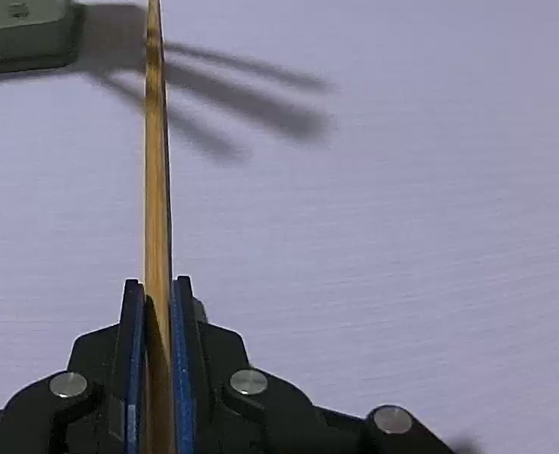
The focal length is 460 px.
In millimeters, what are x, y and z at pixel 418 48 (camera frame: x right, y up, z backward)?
(81, 94, -237)

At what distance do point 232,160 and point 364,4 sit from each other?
0.16 meters

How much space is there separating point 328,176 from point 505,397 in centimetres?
10.3

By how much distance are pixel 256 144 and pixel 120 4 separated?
131 mm

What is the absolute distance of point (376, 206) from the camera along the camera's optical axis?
0.557 feet

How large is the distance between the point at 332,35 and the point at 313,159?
0.09 m

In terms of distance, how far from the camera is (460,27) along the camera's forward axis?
0.26 metres

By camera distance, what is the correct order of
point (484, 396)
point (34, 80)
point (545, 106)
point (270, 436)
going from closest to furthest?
point (270, 436)
point (484, 396)
point (34, 80)
point (545, 106)

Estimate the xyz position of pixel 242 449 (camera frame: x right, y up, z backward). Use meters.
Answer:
(-0.004, -0.037, -0.072)

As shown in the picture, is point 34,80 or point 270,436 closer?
point 270,436

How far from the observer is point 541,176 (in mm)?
193

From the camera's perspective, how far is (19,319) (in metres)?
0.12

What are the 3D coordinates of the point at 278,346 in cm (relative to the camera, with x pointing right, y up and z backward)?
(0.1, -3.5, -13.5)

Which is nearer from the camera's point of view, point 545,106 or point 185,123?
point 185,123

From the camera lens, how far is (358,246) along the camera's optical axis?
15.8 centimetres

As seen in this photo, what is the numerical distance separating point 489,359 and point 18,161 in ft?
0.61

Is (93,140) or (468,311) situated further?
(93,140)

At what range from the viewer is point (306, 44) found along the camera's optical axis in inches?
8.80

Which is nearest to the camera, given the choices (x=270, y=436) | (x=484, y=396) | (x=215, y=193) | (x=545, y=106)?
(x=270, y=436)

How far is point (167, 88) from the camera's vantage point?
0.630 feet

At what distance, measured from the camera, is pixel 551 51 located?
26.8cm

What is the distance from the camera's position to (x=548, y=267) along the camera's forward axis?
0.540 feet

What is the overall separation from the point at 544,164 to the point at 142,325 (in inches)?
7.66
